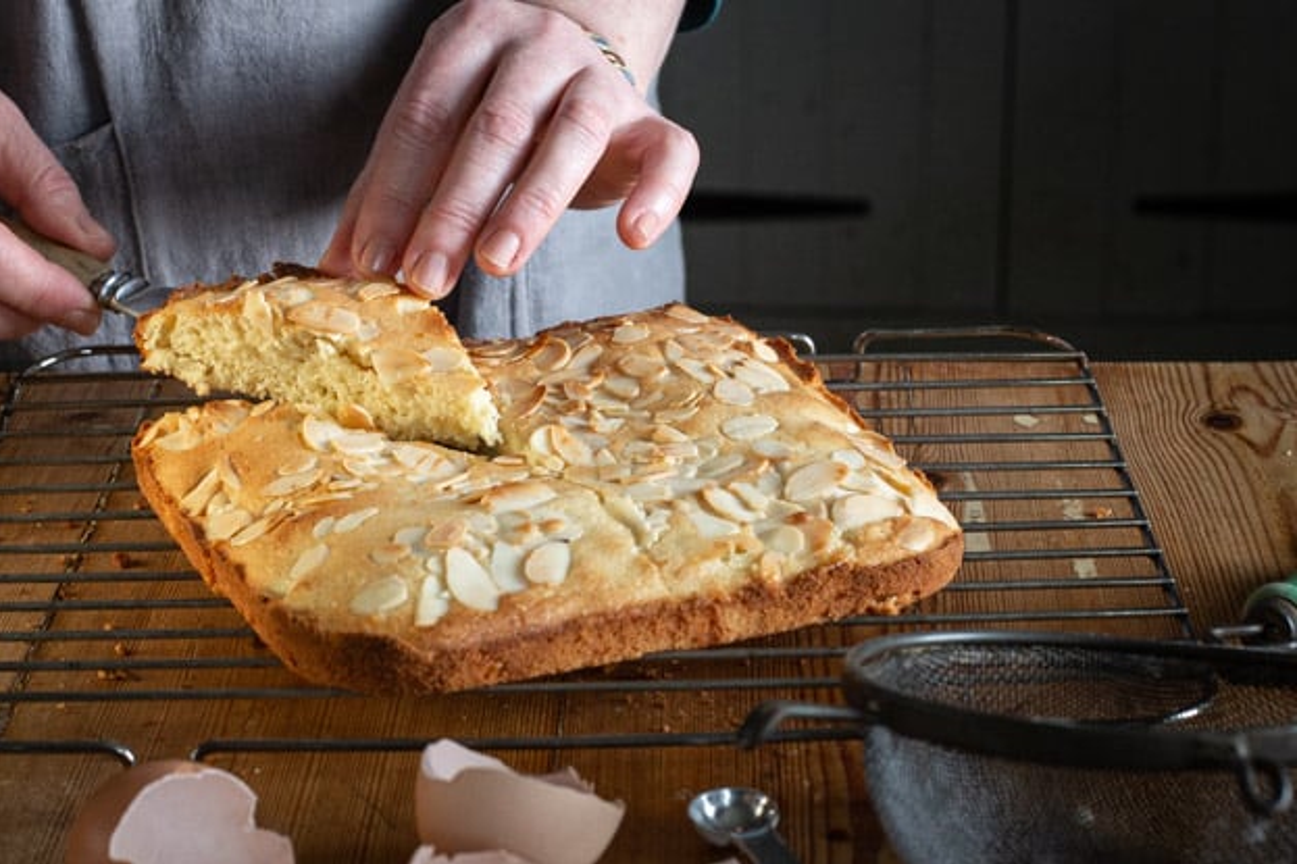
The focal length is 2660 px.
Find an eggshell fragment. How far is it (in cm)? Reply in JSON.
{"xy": [177, 862], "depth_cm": 57.7}
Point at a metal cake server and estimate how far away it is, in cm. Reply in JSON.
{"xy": [98, 275], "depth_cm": 77.4}
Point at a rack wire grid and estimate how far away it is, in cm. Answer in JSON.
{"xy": [209, 683], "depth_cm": 68.2}
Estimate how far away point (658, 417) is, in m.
0.721
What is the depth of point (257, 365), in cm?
75.8
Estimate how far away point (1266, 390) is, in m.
0.819
